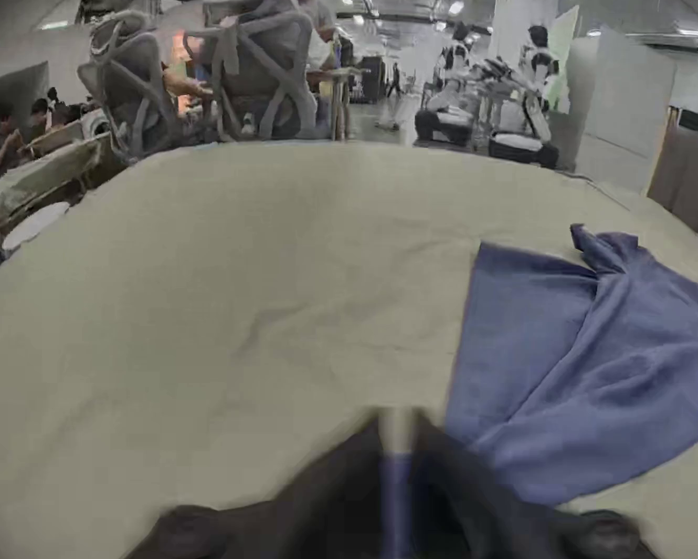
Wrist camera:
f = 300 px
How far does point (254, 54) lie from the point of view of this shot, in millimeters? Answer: 822 mm
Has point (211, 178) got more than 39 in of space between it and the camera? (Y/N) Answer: N
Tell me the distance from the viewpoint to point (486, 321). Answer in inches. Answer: 11 in
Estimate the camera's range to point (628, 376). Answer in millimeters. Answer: 180 mm
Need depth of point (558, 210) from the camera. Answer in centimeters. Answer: 52 cm
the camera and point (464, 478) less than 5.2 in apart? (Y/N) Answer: Y
